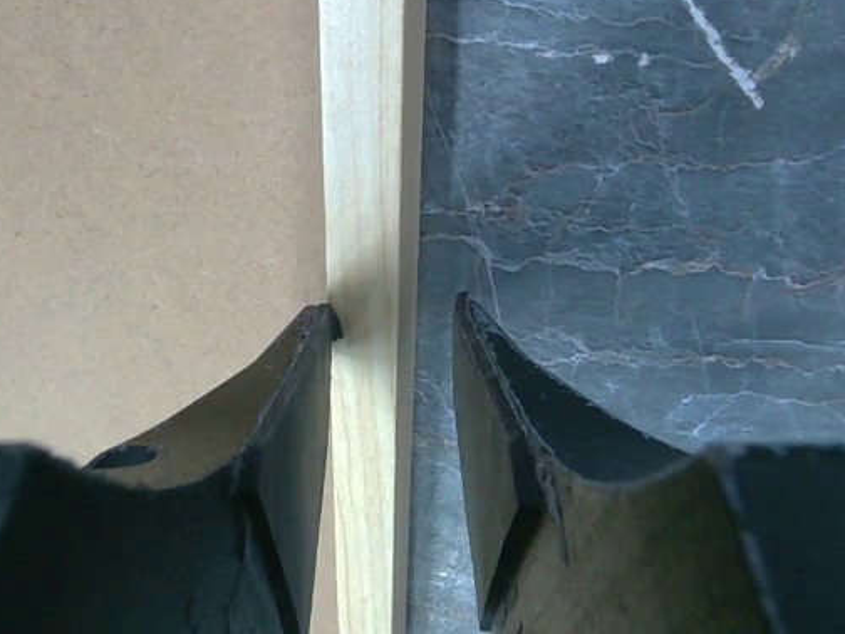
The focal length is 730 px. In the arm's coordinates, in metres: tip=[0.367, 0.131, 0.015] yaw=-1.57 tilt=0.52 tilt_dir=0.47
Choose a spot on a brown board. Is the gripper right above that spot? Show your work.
Brown board: at (10, 215)
Spot straight below the gripper: (398, 304)
Offset right in the picture: about -0.098 m
Offset up in the picture: about 0.009 m
Picture right, in the arm's axes = (cos(yaw), sin(yaw)) = (cos(-1.57), sin(-1.57)) = (0.001, -1.000)
Picture up, in the arm's axes = (-sin(yaw), cos(yaw)) = (1.000, 0.001)
Move = offset right * picture right + offset up * picture up = -0.098 * (0.001, -1.000) + 0.009 * (1.000, 0.001) = (0.009, 0.098) m
Target = tip + move = (0.367, 0.131) + (0.009, 0.098) = (0.376, 0.229) m
Length of the move = sqrt(0.009^2 + 0.098^2) = 0.098 m
Lined up (within 0.02 m)? 0.098 >= 0.02, so no
